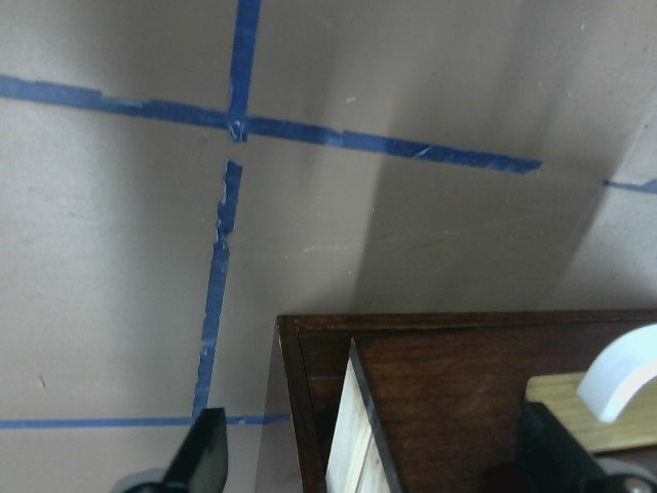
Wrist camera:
Does the spot at pixel 357,181 fall at a range of less than 50 centimeters from the camera? (yes/no)
Yes
Estimate the distance from the camera to the spot at pixel 518,107. Tell me briefly.
Somewhere near 27.5 centimeters.
What's the depth to the spot at pixel 91,36? Tell me briefly.
21.2 centimeters, roughly.
Depth to the spot at pixel 227,413, please. Tell me briefly.
Roughly 37.0 centimeters.
